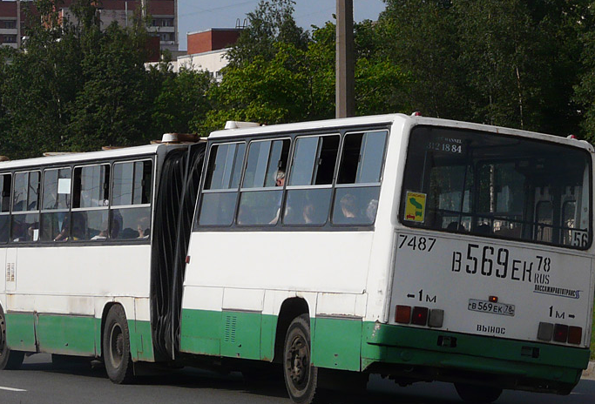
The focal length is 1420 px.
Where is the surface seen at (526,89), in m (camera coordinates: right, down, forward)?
(10.18, -5.01, 63.18)

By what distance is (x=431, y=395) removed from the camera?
626 inches

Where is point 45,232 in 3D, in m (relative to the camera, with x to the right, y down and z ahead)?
(-3.48, 0.43, 19.62)

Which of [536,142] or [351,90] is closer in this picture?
[536,142]

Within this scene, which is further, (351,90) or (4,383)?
(351,90)

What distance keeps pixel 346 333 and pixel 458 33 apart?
179ft

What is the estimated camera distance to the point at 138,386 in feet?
56.5

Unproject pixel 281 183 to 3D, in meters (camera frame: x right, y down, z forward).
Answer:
(-0.16, -0.19, 14.76)

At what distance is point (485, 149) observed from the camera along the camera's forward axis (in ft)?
44.5

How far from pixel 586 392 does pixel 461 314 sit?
146 inches

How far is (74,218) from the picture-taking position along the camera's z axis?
18.9m

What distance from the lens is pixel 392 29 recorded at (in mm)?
70267

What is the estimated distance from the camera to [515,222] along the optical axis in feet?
44.4

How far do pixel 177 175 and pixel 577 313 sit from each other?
18.0 feet

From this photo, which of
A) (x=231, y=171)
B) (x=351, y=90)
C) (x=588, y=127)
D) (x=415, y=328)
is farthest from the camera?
(x=588, y=127)

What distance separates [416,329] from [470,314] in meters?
0.61

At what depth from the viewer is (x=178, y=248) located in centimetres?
1661

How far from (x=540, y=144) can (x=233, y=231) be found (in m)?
3.54

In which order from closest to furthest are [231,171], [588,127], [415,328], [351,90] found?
[415,328] < [231,171] < [351,90] < [588,127]

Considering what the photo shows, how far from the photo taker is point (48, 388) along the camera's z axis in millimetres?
16688

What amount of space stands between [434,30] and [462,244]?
53847 millimetres

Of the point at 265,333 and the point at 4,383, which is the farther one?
the point at 4,383

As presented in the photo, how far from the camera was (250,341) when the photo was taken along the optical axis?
14.8 metres
